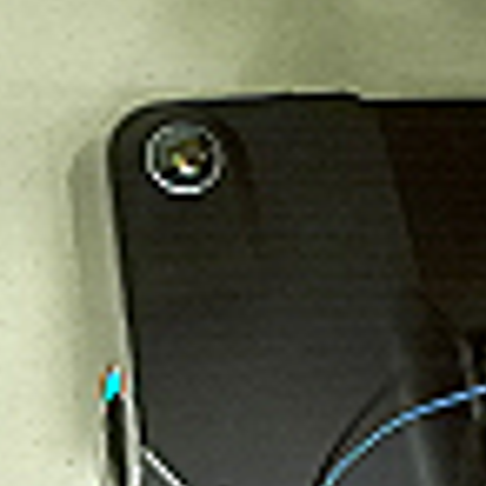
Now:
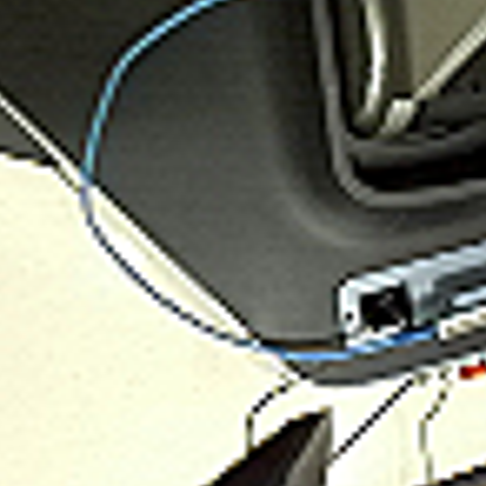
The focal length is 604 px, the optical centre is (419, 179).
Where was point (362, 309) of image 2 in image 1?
out of view
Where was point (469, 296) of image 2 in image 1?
out of view
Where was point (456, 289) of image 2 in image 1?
out of view
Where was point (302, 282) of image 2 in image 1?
out of view
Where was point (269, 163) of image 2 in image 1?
out of view
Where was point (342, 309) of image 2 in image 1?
out of view
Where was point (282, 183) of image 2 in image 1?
out of view
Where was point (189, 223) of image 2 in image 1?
out of view
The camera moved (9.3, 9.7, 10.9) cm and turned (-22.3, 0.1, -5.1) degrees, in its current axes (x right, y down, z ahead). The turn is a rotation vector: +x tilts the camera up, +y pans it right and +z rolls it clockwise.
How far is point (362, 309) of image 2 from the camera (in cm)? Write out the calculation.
Match in image 1: out of view, so can't triangulate
Estimated depth ≈ 43.5 cm
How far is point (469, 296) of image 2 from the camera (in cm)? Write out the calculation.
Match in image 1: out of view, so can't triangulate
Estimated depth ≈ 44.7 cm
